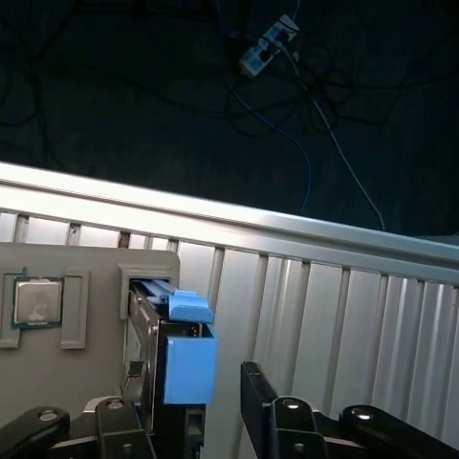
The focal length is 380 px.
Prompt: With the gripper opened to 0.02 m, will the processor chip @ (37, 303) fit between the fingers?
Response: No.

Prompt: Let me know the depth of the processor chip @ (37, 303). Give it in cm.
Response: 28.0 cm.

